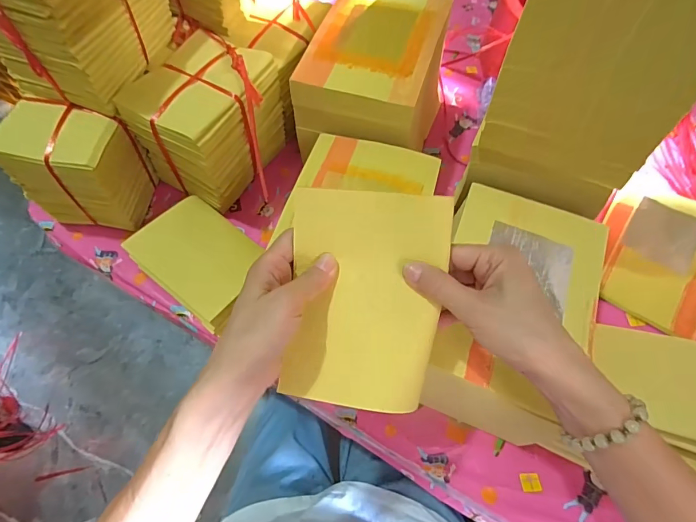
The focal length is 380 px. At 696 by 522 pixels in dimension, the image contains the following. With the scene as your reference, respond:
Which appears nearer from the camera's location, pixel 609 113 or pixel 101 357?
pixel 609 113

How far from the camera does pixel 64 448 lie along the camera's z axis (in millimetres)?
1084

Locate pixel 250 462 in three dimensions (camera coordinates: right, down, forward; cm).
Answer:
(-15.2, 31.5, 59.6)

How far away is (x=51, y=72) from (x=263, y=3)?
0.31 metres

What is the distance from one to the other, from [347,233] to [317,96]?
0.27 m

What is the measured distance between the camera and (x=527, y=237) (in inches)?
16.45

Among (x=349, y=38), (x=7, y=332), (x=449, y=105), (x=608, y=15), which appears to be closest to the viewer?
(x=608, y=15)

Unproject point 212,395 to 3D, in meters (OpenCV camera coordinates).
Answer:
(-0.086, 0.085, 0.243)

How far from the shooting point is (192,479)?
0.839ft

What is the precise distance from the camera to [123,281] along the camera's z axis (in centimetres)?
51.4

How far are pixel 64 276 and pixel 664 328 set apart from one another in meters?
1.58

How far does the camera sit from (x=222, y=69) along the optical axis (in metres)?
0.47

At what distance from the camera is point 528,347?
0.808 ft

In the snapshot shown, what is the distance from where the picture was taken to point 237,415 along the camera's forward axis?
26.1cm

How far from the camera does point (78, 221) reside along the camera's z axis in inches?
20.79

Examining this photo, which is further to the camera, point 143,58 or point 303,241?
point 143,58

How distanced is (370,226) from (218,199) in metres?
0.31

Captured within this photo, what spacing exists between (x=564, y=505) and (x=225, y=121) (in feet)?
1.86

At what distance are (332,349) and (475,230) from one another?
0.22 m

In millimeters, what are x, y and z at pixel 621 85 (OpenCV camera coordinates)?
(241, -155, 336)

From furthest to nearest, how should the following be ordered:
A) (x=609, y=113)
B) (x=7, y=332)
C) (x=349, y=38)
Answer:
(x=7, y=332)
(x=349, y=38)
(x=609, y=113)

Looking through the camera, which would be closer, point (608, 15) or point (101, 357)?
point (608, 15)

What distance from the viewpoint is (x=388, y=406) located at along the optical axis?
283 mm
